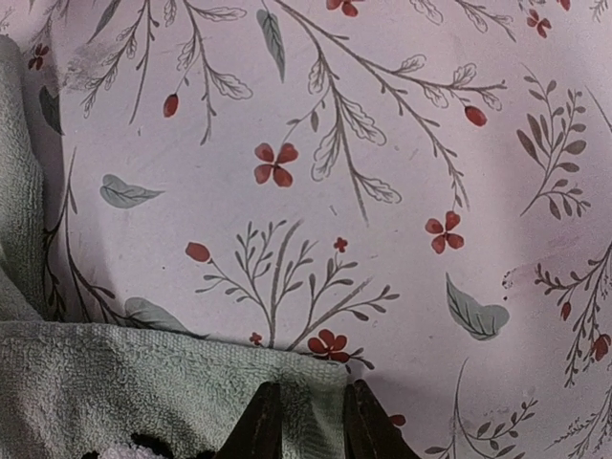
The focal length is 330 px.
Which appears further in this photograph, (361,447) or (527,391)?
(527,391)

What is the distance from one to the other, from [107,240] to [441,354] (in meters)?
0.118

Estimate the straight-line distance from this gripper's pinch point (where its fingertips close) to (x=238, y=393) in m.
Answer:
0.023

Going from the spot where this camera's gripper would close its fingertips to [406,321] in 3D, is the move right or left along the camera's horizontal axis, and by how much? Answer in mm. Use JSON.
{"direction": "right", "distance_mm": 28}

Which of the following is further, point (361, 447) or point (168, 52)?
point (168, 52)

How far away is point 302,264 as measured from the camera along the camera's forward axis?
94mm

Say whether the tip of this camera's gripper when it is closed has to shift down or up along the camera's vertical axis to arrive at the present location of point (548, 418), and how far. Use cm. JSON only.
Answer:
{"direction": "down", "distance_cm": 2.3}

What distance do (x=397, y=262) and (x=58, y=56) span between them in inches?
6.32

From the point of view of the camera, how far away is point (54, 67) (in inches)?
3.98

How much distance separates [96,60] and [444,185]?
0.446 feet

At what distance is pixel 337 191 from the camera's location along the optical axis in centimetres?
9.3

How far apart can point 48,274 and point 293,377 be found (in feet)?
0.344

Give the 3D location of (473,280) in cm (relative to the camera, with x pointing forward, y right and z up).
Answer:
(9.0, 5.1, -1.6)

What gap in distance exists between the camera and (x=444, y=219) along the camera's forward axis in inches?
3.57

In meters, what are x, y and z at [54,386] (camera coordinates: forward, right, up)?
(0.075, -0.083, -0.052)

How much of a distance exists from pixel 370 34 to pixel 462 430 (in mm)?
138

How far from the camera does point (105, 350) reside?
8.9 cm

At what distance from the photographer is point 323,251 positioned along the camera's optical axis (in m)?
0.094

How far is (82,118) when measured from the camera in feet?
0.327

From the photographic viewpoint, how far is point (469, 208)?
0.090 metres

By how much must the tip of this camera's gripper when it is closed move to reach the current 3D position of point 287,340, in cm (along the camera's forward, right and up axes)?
(0.2, -0.8, 1.8)

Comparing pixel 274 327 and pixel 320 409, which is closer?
pixel 320 409

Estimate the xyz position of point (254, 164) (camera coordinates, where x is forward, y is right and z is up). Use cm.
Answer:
(9.5, -1.6, 1.9)

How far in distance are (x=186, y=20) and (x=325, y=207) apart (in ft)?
0.277

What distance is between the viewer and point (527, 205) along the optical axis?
88 mm
